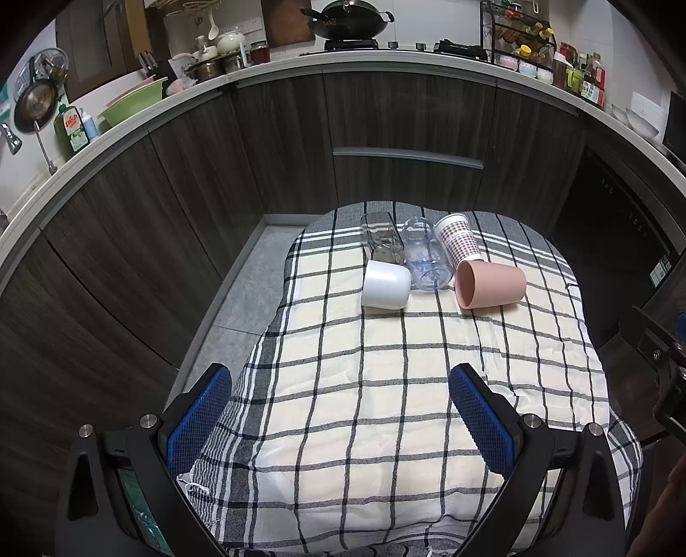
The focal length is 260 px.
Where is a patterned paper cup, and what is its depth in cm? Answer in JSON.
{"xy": [453, 231], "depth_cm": 40.7}
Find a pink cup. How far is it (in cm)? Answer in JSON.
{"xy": [482, 283], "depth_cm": 33.1}
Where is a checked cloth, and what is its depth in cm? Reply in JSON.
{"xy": [339, 443], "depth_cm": 27.8}
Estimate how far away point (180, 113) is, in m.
0.564
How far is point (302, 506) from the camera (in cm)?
22.9
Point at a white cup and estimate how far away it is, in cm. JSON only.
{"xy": [386, 281], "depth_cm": 35.2}
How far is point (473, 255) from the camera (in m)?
0.382
